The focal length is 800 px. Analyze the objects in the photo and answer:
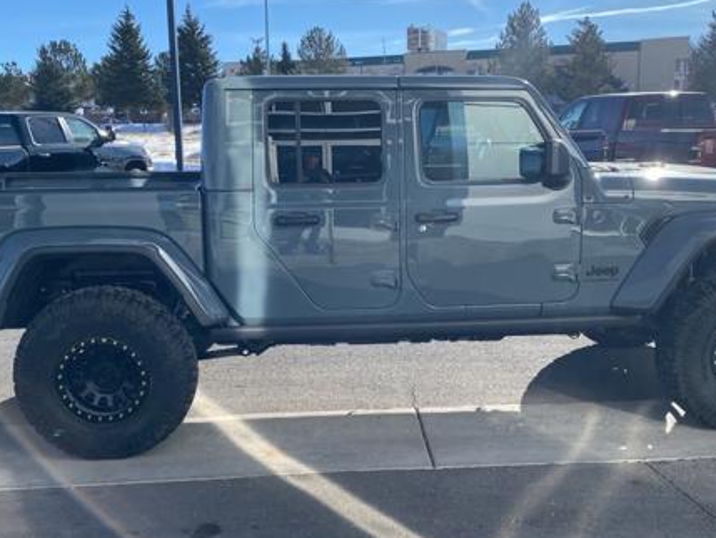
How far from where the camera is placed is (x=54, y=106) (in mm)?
46106

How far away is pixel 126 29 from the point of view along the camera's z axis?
44.6 m

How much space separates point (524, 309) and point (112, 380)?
7.36ft

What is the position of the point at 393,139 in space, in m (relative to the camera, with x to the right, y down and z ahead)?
(0.18, -0.68, 4.22)

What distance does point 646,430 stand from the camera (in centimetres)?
442

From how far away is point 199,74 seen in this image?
4514cm

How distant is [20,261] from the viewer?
13.1 feet

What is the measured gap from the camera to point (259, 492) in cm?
379

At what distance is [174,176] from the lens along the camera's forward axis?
16.1 feet

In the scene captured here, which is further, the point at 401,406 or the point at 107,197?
the point at 401,406

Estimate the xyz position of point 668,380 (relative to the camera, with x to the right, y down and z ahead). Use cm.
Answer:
(172, 62, 442)

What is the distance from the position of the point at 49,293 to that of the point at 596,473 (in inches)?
121

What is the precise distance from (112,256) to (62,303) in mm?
346

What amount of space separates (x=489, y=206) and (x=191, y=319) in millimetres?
1806

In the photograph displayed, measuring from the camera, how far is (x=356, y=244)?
166 inches

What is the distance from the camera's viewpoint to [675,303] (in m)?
4.57

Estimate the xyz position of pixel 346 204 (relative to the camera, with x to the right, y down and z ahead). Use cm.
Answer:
(-6, -33, 418)

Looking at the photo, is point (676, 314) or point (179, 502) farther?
point (676, 314)

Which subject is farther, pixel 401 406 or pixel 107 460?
pixel 401 406

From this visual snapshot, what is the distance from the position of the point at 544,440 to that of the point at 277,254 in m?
1.75

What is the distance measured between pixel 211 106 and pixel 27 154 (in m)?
9.90
